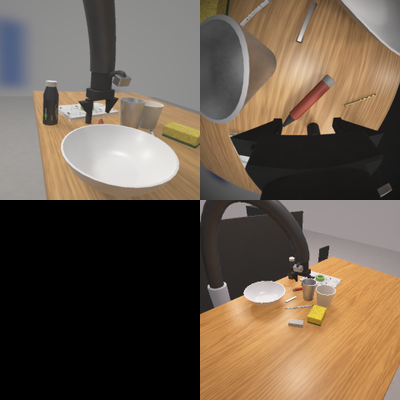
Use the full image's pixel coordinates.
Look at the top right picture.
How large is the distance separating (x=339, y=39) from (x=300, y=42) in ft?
0.175

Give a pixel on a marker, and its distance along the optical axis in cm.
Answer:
(309, 99), 12.6 cm

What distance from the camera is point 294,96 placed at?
0.141m

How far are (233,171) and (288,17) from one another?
0.452 m

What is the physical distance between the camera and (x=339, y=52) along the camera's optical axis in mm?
118

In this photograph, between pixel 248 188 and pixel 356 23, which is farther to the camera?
pixel 248 188

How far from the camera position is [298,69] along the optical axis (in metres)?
0.128

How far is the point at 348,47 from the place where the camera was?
114mm

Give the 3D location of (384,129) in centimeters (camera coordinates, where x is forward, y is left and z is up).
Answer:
(40.9, -47.1, -16.6)

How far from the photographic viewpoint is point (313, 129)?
0.137 metres

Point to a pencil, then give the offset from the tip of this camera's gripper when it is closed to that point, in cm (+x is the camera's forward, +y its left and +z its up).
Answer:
(255, 12), offset (-1.9, 7.0, 14.6)

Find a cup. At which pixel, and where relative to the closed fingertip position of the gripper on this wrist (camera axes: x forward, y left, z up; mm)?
(224,68), offset (-25, 91, 61)

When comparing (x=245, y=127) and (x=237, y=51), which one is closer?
(x=237, y=51)

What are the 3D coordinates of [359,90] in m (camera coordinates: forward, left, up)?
(0.135, -0.090, 0.014)

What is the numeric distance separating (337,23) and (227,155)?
0.383 metres

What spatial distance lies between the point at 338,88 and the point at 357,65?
0.149 ft

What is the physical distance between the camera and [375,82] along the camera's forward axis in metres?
0.129

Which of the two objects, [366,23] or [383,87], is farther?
[383,87]

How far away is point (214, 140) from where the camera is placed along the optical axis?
0.619 ft

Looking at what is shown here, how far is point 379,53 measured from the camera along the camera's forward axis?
0.113 m

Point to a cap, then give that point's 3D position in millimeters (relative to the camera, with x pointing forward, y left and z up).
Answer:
(313, 129), at (138, -19, -42)
